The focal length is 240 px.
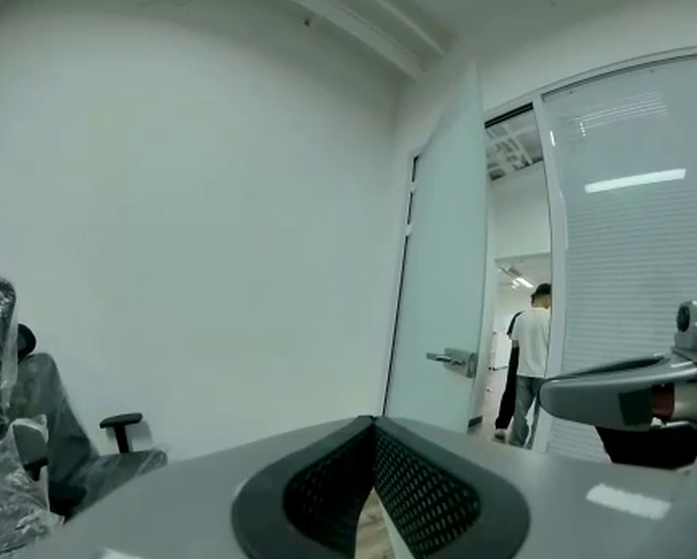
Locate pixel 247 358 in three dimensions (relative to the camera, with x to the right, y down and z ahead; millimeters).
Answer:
(-494, 371, 1096)

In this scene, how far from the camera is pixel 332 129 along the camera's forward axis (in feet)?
4.817

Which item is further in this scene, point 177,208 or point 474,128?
point 177,208

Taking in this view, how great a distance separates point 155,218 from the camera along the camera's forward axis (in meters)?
0.947

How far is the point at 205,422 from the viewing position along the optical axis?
0.953 metres

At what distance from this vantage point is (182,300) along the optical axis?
985 mm

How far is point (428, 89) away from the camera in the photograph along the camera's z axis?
5.014 ft

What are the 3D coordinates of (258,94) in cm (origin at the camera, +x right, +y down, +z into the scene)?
(-53.6, -108.5, 123.1)

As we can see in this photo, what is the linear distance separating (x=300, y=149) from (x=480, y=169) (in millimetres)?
1041

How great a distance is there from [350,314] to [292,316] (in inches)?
13.37

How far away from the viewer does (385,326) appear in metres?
1.396

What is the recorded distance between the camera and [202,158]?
106.7cm

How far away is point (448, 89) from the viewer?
136.8cm

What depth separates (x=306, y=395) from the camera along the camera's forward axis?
121.3 centimetres

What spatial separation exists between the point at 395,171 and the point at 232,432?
6.138 ft

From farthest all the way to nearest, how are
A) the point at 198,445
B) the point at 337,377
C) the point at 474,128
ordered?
the point at 337,377
the point at 198,445
the point at 474,128

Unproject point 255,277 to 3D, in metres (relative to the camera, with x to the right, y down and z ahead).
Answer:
(-0.455, -0.013, 1.161)

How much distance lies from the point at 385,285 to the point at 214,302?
3.078ft

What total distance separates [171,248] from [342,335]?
0.961 metres

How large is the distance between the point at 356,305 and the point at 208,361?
0.837m

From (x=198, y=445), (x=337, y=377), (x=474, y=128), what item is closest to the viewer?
(x=474, y=128)

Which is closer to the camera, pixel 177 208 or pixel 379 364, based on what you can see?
pixel 177 208

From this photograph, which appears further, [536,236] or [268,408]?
[268,408]
